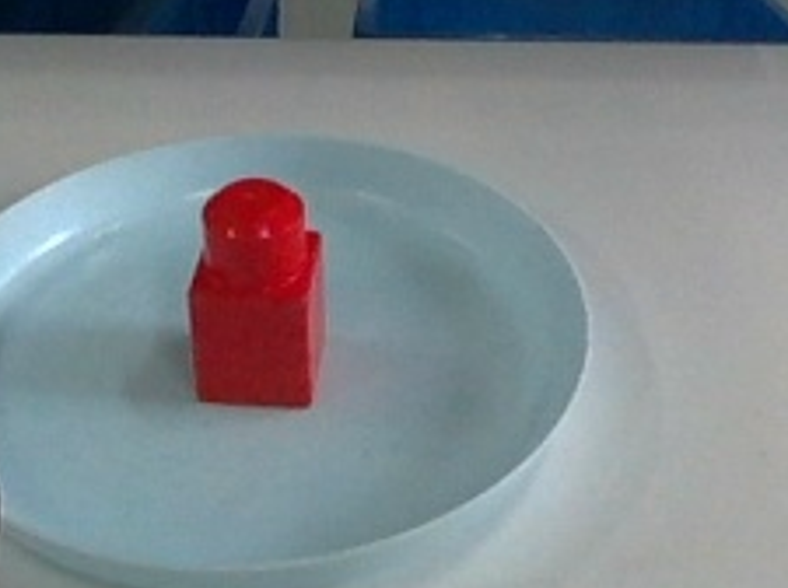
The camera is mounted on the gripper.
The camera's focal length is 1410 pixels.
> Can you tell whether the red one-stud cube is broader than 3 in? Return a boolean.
false
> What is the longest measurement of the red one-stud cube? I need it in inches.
2.4
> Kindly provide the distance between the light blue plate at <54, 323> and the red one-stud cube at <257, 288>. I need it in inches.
3.1
